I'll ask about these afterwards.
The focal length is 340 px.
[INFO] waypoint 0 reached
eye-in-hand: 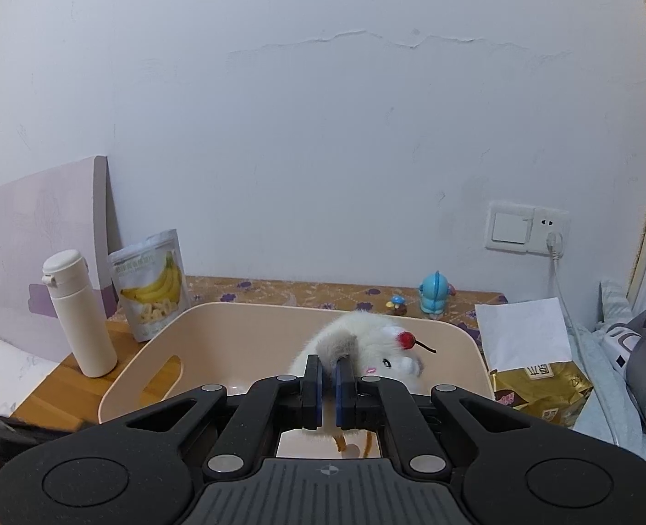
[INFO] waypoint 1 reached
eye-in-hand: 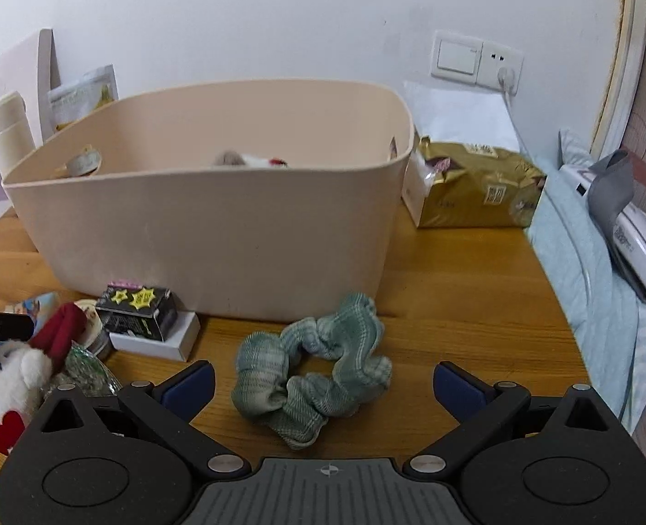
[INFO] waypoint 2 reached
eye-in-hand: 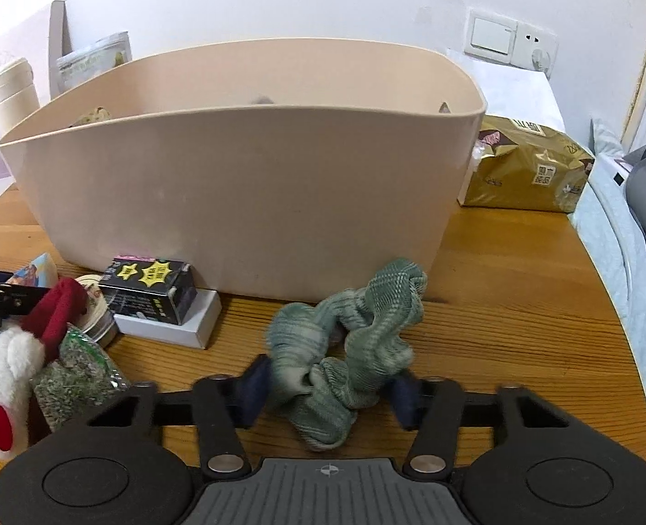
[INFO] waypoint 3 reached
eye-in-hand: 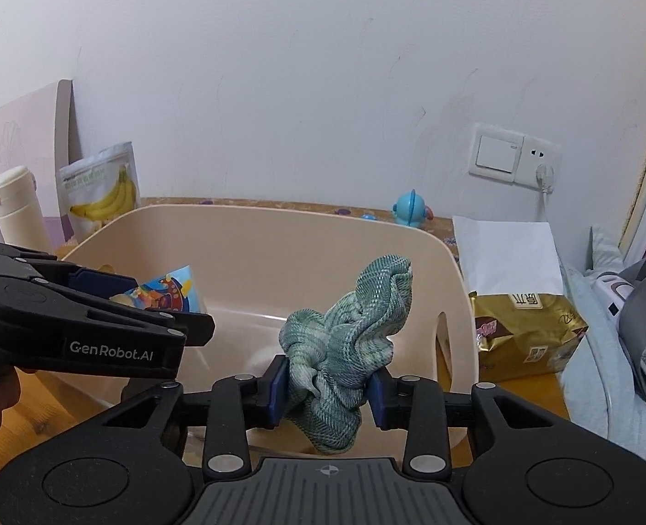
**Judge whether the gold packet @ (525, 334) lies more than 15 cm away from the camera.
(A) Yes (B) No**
(A) Yes

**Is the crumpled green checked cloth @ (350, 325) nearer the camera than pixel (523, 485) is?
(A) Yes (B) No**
(B) No

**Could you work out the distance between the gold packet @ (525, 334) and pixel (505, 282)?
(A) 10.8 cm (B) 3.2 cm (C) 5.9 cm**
(C) 5.9 cm

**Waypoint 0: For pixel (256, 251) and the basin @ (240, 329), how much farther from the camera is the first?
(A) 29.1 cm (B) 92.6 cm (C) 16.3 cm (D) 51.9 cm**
(A) 29.1 cm

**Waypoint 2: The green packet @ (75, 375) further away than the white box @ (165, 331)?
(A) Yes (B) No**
(B) No

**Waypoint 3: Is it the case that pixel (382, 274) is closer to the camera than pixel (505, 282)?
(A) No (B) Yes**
(B) Yes

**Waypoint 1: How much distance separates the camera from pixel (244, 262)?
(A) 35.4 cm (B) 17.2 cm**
(B) 17.2 cm

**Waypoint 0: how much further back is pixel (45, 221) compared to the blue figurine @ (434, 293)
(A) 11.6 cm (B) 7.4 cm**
(A) 11.6 cm

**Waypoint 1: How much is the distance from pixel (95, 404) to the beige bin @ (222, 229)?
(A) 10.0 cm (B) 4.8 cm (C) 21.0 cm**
(A) 10.0 cm

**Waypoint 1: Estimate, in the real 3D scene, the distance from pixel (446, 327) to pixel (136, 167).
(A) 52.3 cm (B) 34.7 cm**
(B) 34.7 cm

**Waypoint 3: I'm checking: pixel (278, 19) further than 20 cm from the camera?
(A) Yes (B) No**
(A) Yes

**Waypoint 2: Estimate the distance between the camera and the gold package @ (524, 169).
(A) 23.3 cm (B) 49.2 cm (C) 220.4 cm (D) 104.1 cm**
(A) 23.3 cm

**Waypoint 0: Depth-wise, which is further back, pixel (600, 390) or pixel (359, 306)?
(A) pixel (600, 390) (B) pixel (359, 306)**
(B) pixel (359, 306)

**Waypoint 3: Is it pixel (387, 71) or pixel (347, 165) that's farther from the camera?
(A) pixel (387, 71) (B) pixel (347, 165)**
(B) pixel (347, 165)

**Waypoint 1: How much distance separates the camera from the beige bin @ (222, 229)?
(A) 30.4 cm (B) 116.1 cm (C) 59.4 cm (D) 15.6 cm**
(D) 15.6 cm

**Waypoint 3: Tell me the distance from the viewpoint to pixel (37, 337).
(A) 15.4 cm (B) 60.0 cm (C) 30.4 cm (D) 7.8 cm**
(D) 7.8 cm

